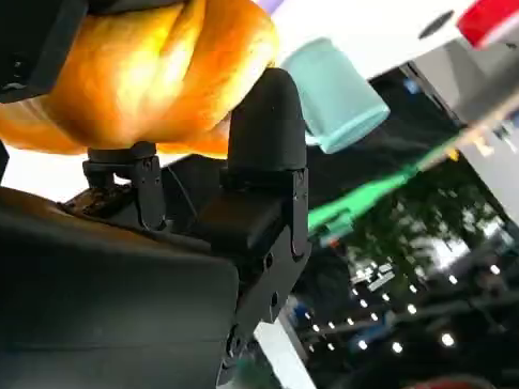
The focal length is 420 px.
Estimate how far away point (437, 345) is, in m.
3.62
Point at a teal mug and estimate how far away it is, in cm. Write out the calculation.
Location: (344, 108)
Endpoints: (291, 54), (359, 139)
Size in pixels = sqrt((359 - 291)**2 + (139 - 54)**2) = 109 px
True size ~ 11.1 cm
Distance = focal length * true size / size in pixels = 420 * 11.1 / 109 = 42.8 cm
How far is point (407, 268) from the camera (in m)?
3.87
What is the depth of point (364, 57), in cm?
52.8
